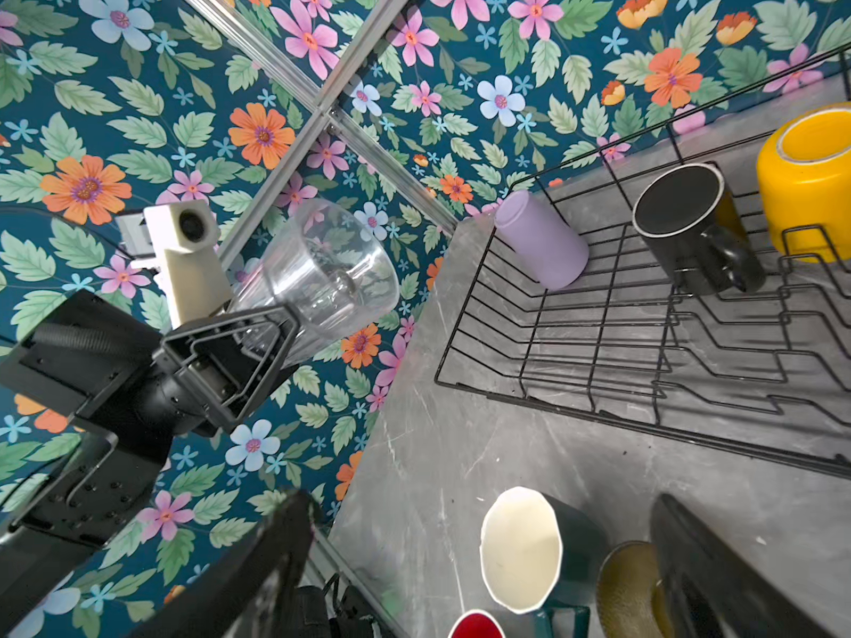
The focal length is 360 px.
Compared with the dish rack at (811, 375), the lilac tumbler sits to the left in the photo.
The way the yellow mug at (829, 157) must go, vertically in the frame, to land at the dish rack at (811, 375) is down.
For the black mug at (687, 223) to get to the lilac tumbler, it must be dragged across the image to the left.
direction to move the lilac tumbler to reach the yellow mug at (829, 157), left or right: right
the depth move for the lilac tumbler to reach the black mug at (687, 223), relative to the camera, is closer
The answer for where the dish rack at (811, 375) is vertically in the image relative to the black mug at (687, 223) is down.
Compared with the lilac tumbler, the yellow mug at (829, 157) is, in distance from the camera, closer.
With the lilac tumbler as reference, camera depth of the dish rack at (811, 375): closer.
